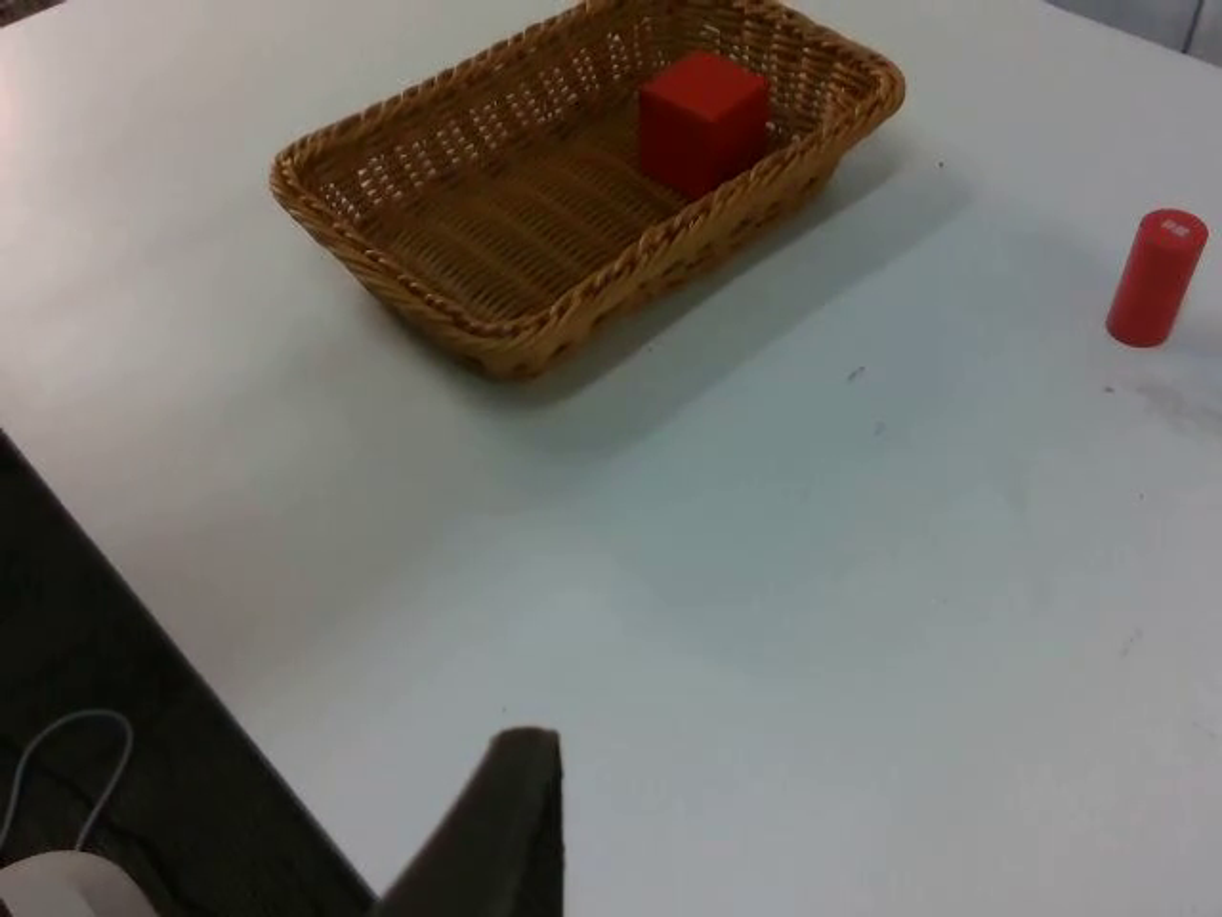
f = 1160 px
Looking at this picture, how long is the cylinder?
around 64 millimeters
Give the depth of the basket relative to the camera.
around 532 millimeters
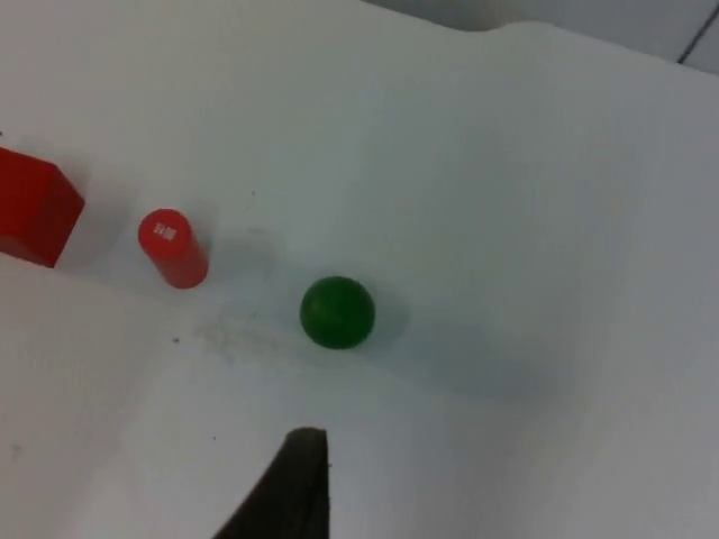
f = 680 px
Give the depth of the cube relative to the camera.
around 387 millimeters
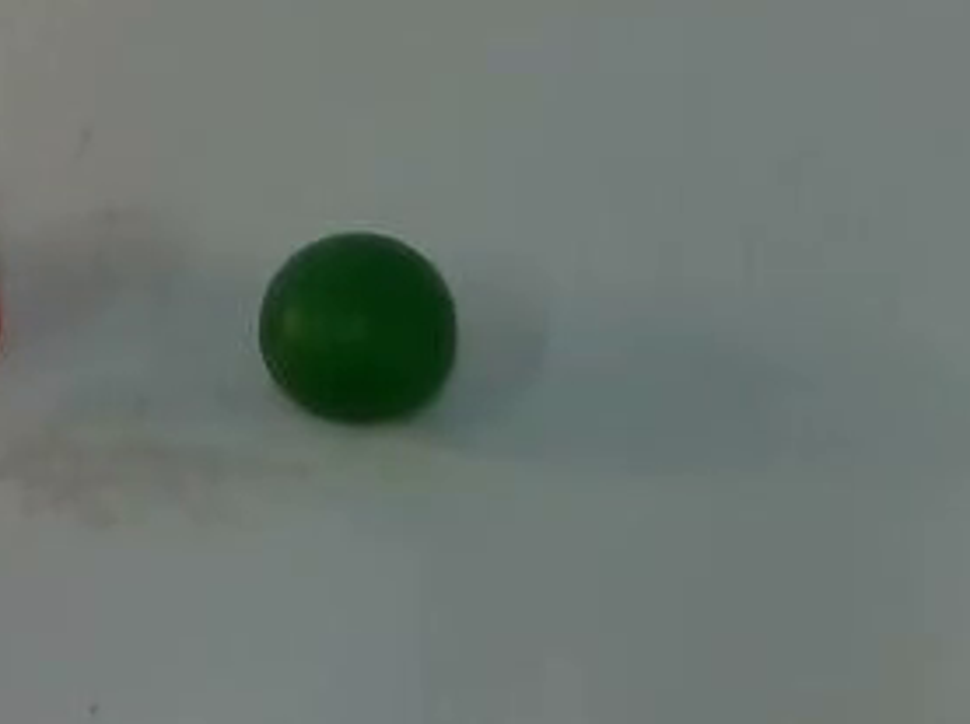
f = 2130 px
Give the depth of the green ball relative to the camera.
around 463 millimeters
